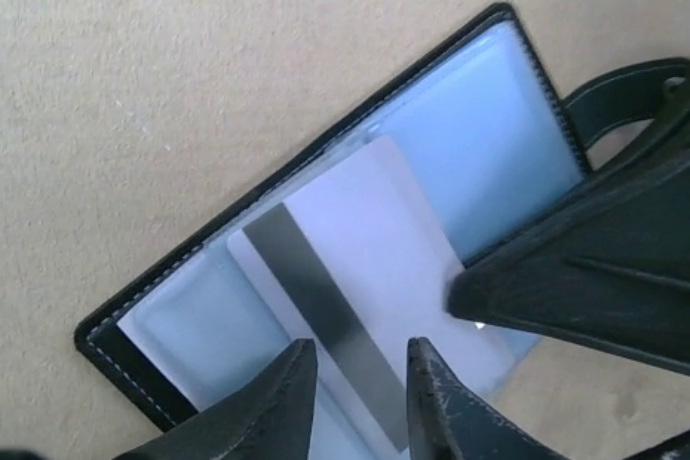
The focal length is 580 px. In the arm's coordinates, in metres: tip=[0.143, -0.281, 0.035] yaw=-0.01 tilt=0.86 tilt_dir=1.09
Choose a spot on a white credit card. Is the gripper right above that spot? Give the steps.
White credit card: pixel (352, 263)
Spot straight below the gripper: (328, 335)
Error right in the image ≈ 0.007 m
Error up in the image ≈ 0.020 m
Image right, in the arm's axes = (cos(yaw), sin(yaw)) = (cos(-0.01), sin(-0.01)) = (1.000, -0.010)
Image up, in the arm's axes = (-sin(yaw), cos(yaw)) = (0.010, 1.000)
Move = error right × image right + error up × image up = 0.007 × (1.000, -0.010) + 0.020 × (0.010, 1.000) = (0.007, 0.020) m
Target = tip + move = (0.143, -0.281) + (0.007, 0.020) = (0.150, -0.261) m
Length of the move = √(0.007² + 0.020²) = 0.021 m
Lined up (within 0.02 m)? 0.021 ≥ 0.02, so no
